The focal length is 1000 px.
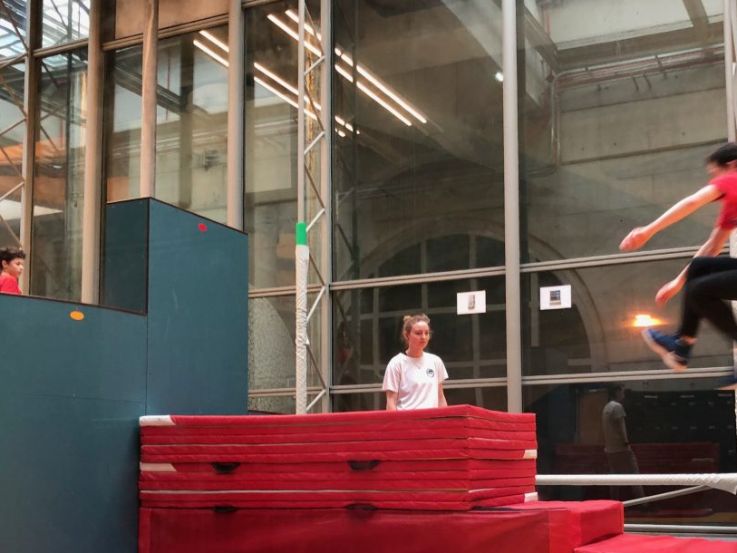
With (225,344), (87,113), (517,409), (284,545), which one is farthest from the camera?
(87,113)

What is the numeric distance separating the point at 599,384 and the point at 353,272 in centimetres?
307

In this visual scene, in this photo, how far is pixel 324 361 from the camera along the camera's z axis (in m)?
11.2

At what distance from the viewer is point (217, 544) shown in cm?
622

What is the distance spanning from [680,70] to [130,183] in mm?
6785

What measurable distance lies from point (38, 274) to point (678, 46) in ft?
27.3

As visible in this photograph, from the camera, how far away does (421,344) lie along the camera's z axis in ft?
22.0

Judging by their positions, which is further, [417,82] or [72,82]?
[72,82]

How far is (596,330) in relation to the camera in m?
10.0

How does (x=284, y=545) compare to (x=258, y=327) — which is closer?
(x=284, y=545)

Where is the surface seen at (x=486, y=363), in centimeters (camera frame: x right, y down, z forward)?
(123, 91, 1043)

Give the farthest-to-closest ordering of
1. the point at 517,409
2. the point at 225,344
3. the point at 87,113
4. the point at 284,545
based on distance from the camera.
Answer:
1. the point at 87,113
2. the point at 517,409
3. the point at 225,344
4. the point at 284,545

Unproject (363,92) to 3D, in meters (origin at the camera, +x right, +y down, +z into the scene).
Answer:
(-0.06, -2.14, 11.71)

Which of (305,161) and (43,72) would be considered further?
(43,72)

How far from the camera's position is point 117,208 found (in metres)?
6.82

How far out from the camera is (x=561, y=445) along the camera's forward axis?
394 inches

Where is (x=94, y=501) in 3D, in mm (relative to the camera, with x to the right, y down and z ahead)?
(-1698, 1397, 6234)

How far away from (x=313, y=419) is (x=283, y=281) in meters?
5.75

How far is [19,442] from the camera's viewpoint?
229 inches

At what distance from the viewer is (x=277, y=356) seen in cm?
1158

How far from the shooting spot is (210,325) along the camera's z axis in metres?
7.23

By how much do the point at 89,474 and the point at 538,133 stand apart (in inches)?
248

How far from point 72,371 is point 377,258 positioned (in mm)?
5477
